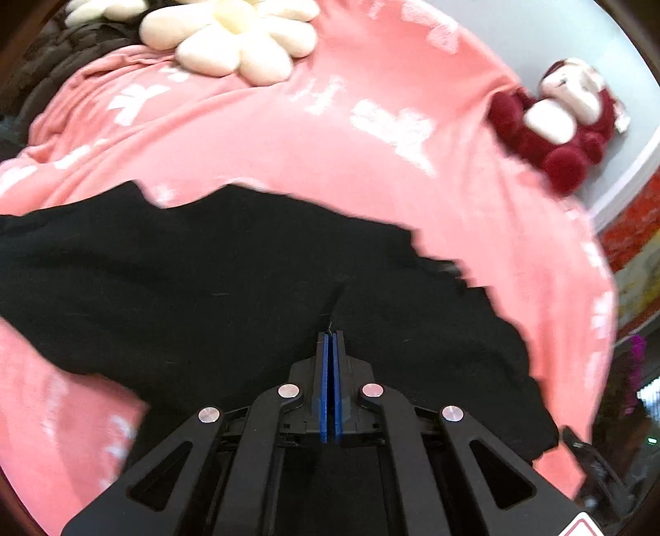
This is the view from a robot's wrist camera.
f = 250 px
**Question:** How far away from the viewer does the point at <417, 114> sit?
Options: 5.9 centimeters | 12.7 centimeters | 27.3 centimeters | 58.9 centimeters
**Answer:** 58.9 centimeters

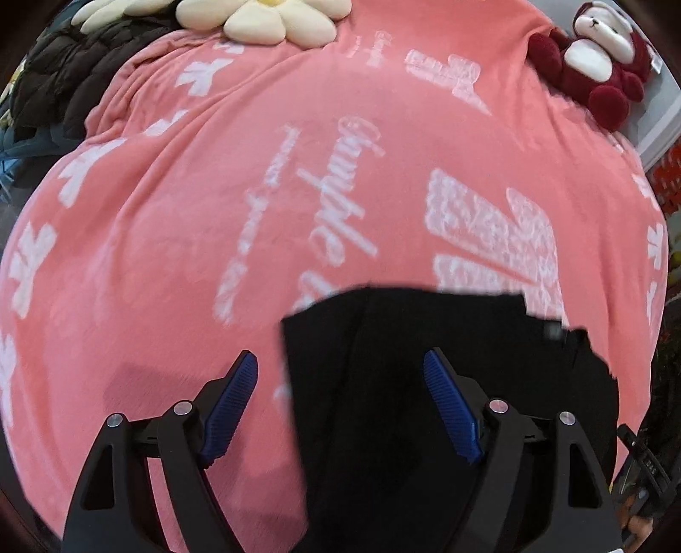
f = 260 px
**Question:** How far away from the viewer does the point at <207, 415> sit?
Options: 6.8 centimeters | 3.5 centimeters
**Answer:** 6.8 centimeters

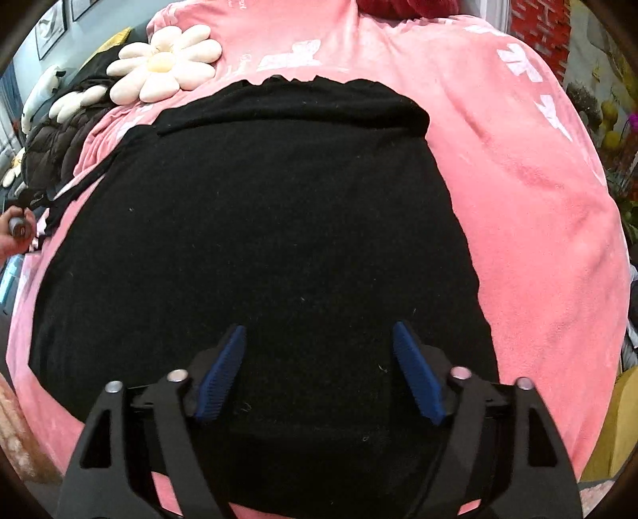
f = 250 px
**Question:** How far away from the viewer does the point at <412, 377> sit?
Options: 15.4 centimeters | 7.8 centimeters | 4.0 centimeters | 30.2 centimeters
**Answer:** 7.8 centimeters

